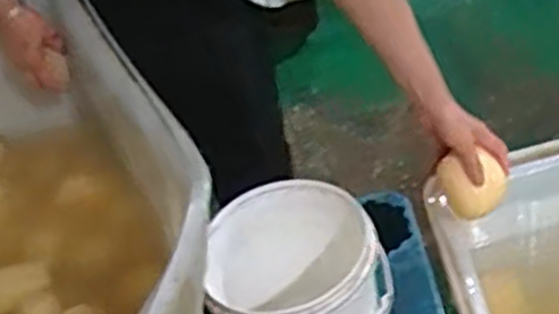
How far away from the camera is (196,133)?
1570mm

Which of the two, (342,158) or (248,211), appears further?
(342,158)

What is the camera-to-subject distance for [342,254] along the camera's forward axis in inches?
57.23

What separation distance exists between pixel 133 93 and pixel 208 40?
0.236 metres

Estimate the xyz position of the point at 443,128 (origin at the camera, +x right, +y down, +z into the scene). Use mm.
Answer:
(219, -38, 1113)

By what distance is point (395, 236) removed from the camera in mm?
1573

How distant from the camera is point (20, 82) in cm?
140.5

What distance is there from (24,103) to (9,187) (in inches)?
5.62

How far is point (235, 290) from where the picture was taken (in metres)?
1.481

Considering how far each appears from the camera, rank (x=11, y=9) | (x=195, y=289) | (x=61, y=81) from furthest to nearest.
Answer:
(x=61, y=81)
(x=11, y=9)
(x=195, y=289)

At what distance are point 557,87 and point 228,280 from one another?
93.3 cm

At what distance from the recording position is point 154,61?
1.430m

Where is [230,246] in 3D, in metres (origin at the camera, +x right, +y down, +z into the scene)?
(-0.082, 0.152, 1.434)

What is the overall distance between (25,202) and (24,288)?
0.222 meters

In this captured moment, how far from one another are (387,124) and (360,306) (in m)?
0.828

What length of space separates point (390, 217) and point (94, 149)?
1.893 feet

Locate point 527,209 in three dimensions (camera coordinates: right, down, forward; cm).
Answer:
(38.3, 8.0, 128.1)

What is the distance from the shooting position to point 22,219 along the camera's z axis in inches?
56.26

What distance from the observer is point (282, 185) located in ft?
4.553

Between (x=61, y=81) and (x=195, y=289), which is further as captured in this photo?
(x=61, y=81)

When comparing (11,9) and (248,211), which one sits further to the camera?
(248,211)

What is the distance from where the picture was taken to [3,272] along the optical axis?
1.294 m

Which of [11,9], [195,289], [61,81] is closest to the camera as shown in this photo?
[195,289]
